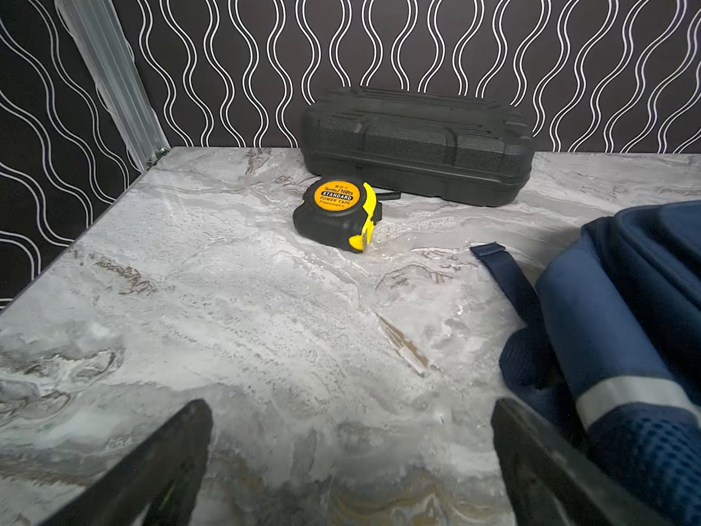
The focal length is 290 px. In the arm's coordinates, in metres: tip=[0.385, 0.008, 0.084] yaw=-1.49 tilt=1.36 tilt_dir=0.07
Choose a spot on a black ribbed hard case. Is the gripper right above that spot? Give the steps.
Black ribbed hard case: pixel (419, 141)
Where the gripper would land: (352, 493)
Gap right in the image ≈ 0.065 m
Gap up in the image ≈ 0.255 m
Image right, in the arm's axes = (cos(yaw), sin(yaw)) = (cos(-1.49), sin(-1.49)) = (0.081, -0.997)
Image up, in the arm's axes = (-sin(yaw), cos(yaw)) = (0.997, 0.081)
Move = gap right × image right + gap up × image up = 0.065 × (0.081, -0.997) + 0.255 × (0.997, 0.081) = (0.260, -0.044) m
Goal = tip + move = (0.385, 0.008) + (0.260, -0.044) = (0.645, -0.036) m
Length of the move = √(0.260² + (-0.044)²) = 0.264 m
Lined up (within 0.02 m)? 0.264 ≥ 0.02, so no
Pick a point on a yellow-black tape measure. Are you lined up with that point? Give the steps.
Yellow-black tape measure: pixel (337, 214)
Where the gripper would land: (352, 493)
Gap right in the image ≈ -0.014 m
Gap up in the image ≈ 0.176 m
Image right, in the arm's axes = (cos(yaw), sin(yaw)) = (cos(-1.49), sin(-1.49)) = (0.081, -0.997)
Image up, in the arm's axes = (-sin(yaw), cos(yaw)) = (0.997, 0.081)
Move = gap right × image right + gap up × image up = -0.014 × (0.081, -0.997) + 0.176 × (0.997, 0.081) = (0.174, 0.028) m
Goal = tip + move = (0.385, 0.008) + (0.174, 0.028) = (0.559, 0.036) m
Length of the move = √(0.174² + 0.028²) = 0.176 m
Lined up (within 0.02 m)? 0.176 ≥ 0.02, so no
